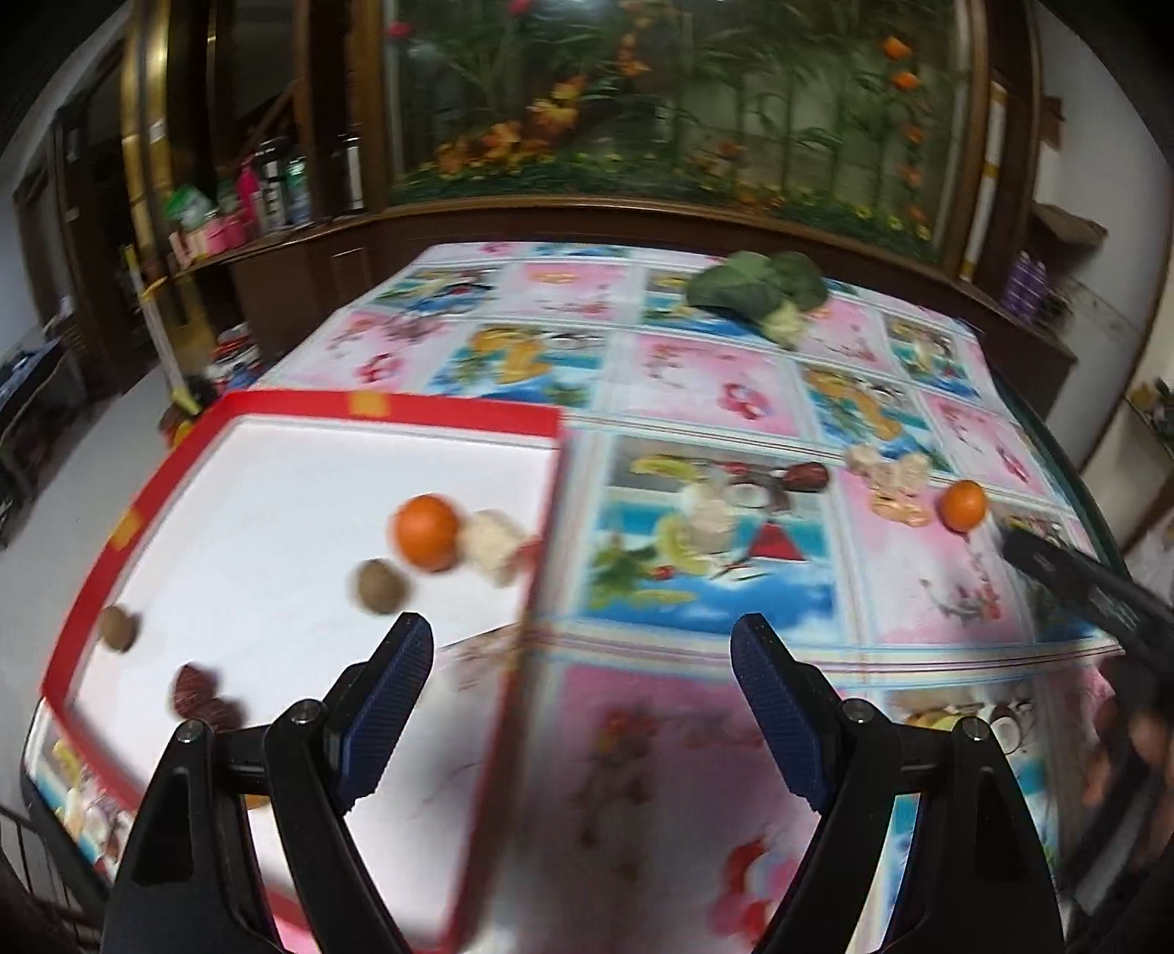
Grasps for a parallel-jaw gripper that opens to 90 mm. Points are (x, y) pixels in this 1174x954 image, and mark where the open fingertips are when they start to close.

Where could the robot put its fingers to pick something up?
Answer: [[429, 660], [570, 613]]

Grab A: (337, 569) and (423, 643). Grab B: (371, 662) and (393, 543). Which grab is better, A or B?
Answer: A

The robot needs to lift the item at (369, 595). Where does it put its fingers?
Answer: [[343, 562], [428, 640]]

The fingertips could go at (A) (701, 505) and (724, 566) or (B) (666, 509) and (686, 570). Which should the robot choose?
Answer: A

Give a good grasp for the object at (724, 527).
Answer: [[668, 520], [749, 549]]

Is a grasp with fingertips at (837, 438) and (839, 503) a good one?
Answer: No

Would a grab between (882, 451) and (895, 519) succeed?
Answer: Yes

